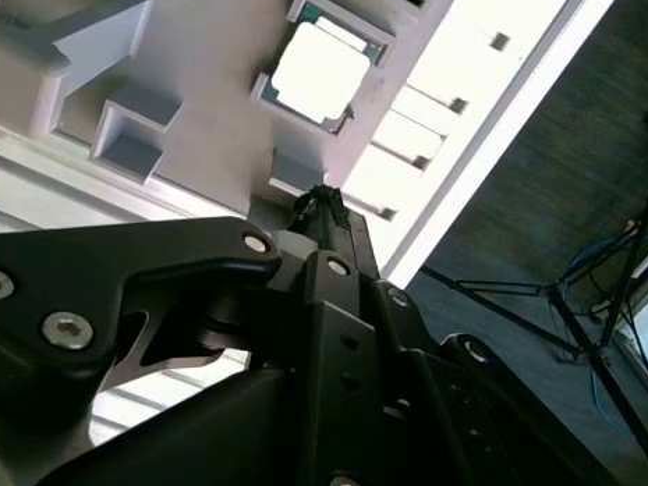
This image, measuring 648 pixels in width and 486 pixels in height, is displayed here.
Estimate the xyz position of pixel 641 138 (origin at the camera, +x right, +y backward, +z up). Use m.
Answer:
(0.683, -1.225, 0.224)

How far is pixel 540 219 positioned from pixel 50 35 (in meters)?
1.281

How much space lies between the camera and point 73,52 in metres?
0.208

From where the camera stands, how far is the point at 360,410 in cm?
8.1

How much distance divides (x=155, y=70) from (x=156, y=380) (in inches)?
9.68

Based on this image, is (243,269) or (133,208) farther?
(133,208)

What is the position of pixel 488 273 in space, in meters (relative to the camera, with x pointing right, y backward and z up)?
(0.408, -1.397, -0.077)

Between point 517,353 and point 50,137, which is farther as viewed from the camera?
point 517,353

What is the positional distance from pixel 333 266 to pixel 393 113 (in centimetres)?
22.5

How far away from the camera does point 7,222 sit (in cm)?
36.0

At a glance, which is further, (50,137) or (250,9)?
(50,137)

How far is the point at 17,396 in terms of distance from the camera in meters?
0.069

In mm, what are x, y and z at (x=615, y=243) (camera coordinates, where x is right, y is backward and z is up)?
(645, -1254, -1)

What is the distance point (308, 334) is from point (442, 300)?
1.361m

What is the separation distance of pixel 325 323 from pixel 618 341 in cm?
126.8

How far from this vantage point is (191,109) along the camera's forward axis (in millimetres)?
320

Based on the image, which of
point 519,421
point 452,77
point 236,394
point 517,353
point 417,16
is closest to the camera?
point 236,394

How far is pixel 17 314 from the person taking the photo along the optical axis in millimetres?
72

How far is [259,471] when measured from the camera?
0.070m

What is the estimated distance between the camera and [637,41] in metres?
1.120

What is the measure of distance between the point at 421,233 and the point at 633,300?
1.137 meters

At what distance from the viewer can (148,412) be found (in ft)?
1.477

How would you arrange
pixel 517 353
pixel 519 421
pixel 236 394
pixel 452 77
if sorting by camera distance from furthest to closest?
pixel 517 353, pixel 452 77, pixel 519 421, pixel 236 394
